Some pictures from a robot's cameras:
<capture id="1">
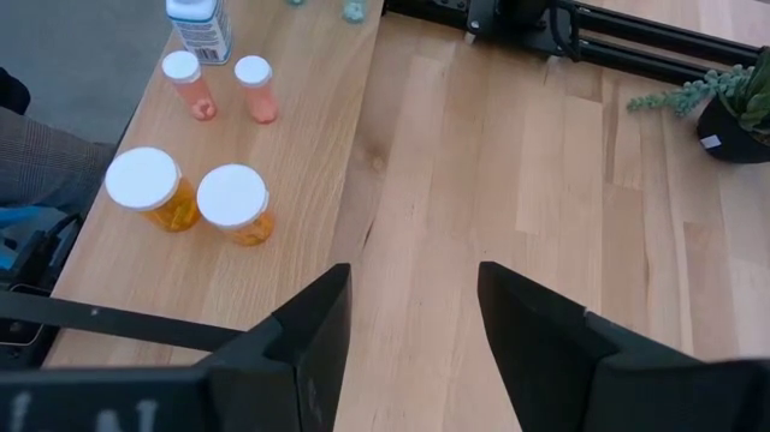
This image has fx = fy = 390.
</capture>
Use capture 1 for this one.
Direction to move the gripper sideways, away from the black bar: right.
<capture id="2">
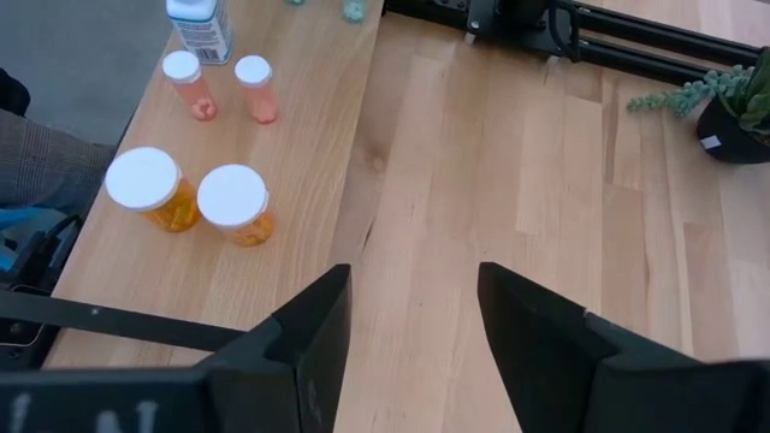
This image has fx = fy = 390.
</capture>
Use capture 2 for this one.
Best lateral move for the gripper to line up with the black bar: left.
